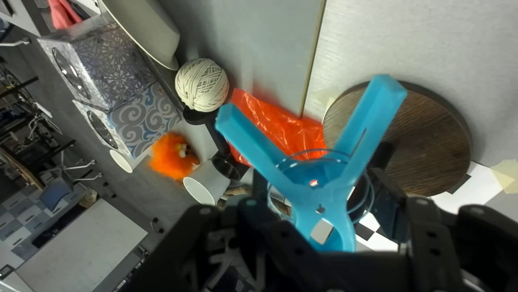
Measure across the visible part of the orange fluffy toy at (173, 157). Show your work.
True span ≈ 9.5 cm
Opposite edges: (157, 172), (187, 144)
Apparent span = √((187 − 157)² + (172 − 144)²) = 41 px
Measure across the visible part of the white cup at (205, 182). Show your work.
True span ≈ 8.2 cm
Opposite edges: (193, 170), (220, 197)
Apparent span = √((220 − 193)² + (197 − 170)²) = 38 px
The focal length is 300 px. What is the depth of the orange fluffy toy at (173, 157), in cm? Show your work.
Depth = focal length × true span / apparent span = 300 × 9.5 / 41 = 69.5 cm
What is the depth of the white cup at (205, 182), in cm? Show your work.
Depth = focal length × true span / apparent span = 300 × 8.2 / 38 = 64.7 cm
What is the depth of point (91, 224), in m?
5.046
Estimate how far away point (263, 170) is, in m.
0.163
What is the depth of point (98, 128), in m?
0.573
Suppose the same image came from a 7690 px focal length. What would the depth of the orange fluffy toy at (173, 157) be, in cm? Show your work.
Depth = focal length × true span / apparent span = 7690 × 9.5 / 41 = 1781.8 cm
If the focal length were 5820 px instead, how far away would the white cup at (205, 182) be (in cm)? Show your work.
Depth = focal length × true span / apparent span = 5820 × 8.2 / 38 = 1255.9 cm
